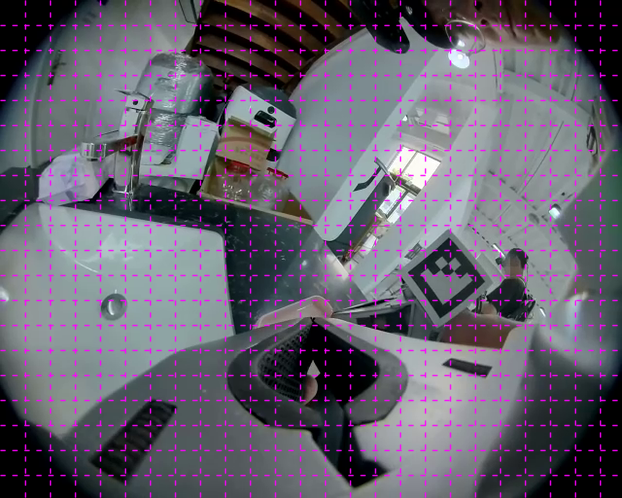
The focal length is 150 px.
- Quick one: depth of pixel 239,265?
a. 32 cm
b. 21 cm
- b
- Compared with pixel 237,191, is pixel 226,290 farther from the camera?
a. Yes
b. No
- b
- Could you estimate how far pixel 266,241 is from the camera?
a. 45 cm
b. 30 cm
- b
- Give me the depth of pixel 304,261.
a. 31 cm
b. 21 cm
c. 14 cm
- a
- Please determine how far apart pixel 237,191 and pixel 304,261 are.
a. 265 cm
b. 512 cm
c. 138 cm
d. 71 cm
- d
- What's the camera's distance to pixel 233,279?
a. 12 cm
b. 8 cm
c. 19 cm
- c
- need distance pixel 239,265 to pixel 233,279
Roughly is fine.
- 3 cm
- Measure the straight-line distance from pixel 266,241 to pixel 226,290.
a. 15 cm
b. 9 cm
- a
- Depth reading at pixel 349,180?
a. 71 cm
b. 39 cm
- a
